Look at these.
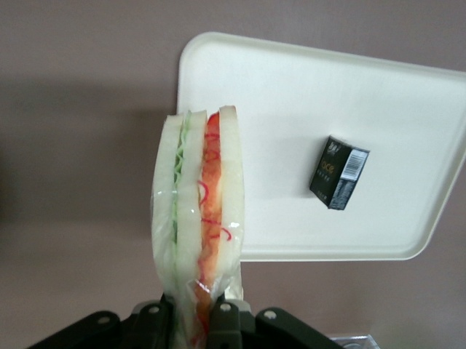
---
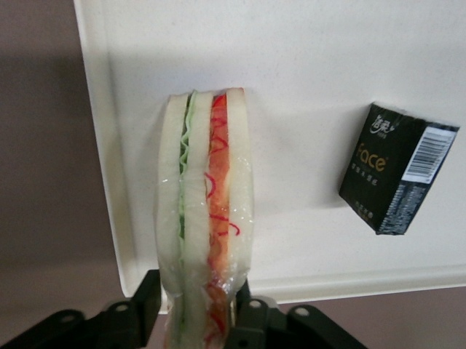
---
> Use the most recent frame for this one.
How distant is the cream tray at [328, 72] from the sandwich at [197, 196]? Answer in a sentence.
That's roughly 12.2 cm.
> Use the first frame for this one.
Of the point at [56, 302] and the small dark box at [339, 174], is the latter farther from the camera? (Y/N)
N
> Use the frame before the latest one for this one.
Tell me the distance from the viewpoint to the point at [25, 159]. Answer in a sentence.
I'd estimate 29.7 cm.
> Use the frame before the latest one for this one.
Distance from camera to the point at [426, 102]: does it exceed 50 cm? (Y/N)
N
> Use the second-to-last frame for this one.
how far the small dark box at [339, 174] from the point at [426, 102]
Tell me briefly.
Estimated: 15.8 cm.
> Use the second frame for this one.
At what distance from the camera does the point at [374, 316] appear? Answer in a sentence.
It's about 30.0 cm away.
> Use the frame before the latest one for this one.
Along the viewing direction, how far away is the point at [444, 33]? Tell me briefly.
About 32.1 cm.
